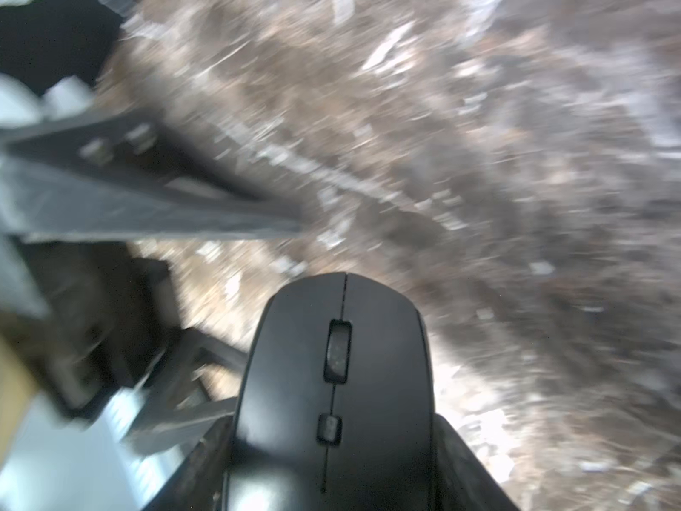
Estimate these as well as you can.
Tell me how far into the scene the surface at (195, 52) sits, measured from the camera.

The surface at (195, 52) sits about 347 mm away.

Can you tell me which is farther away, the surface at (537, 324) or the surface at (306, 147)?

The surface at (306, 147) is deeper.

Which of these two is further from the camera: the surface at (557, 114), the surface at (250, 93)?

The surface at (250, 93) is deeper.

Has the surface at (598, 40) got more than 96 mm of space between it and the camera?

Yes

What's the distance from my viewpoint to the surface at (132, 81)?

400 mm, roughly.

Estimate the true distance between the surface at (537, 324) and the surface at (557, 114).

I get 120 mm.

